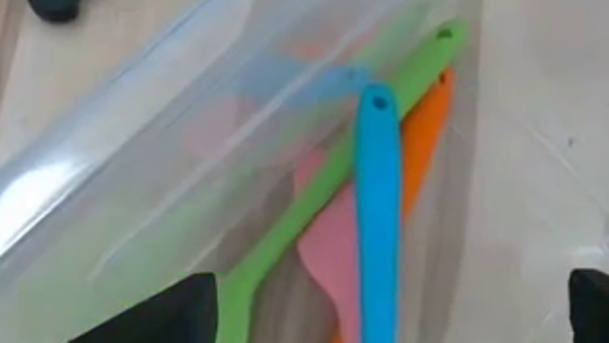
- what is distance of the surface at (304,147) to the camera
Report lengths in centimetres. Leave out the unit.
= 26.1
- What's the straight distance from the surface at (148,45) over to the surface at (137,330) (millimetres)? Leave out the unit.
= 197
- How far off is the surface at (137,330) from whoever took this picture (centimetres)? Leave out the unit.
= 8.1
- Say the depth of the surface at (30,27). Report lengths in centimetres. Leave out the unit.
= 25.4
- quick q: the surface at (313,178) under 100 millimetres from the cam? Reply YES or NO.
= NO
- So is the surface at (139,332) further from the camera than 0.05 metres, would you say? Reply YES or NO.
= YES
